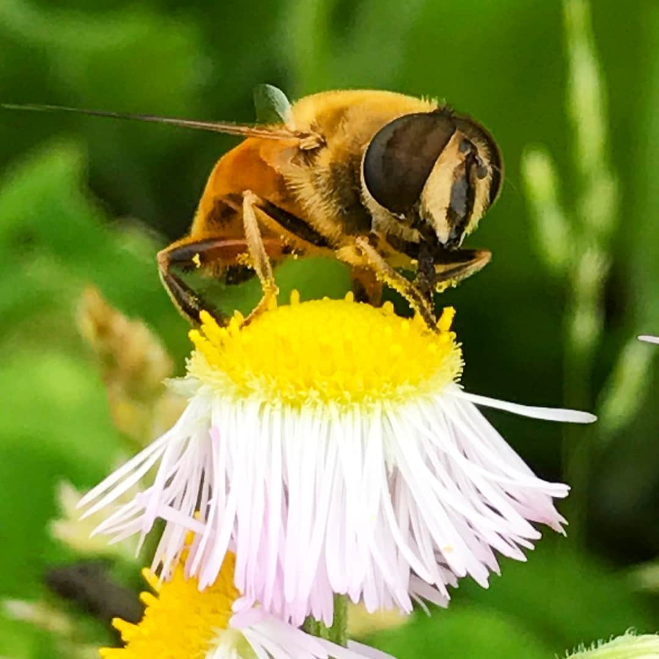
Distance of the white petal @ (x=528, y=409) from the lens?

Looks like 63 mm.

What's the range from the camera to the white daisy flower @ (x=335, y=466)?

I'd estimate 62 mm.

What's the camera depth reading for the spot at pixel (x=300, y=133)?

The depth is 72 mm.

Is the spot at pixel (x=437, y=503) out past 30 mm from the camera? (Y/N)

Y.

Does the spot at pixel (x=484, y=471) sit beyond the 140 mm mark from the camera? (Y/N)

N.

